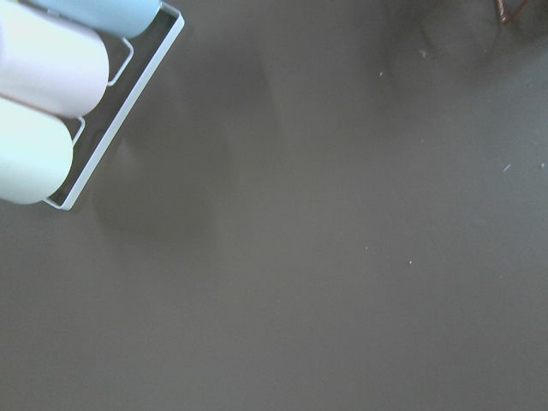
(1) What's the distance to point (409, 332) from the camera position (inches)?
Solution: Estimated at 14.1 inches.
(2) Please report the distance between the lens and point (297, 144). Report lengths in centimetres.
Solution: 38.9 centimetres from the camera.
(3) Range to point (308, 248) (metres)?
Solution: Looks like 0.375 metres.
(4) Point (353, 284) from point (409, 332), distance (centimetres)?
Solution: Roughly 6.5 centimetres.
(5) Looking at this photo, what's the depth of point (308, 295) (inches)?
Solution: Approximately 14.5 inches.
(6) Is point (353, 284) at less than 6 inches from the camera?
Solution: Nope
